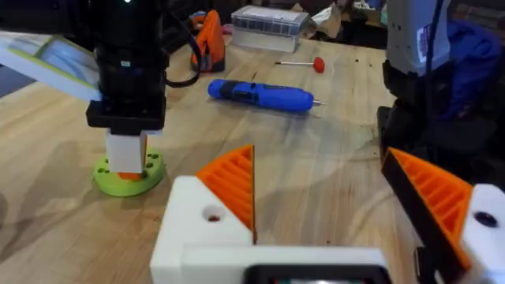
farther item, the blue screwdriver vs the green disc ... blue screwdriver
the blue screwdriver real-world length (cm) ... 20.8
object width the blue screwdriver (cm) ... 4.5
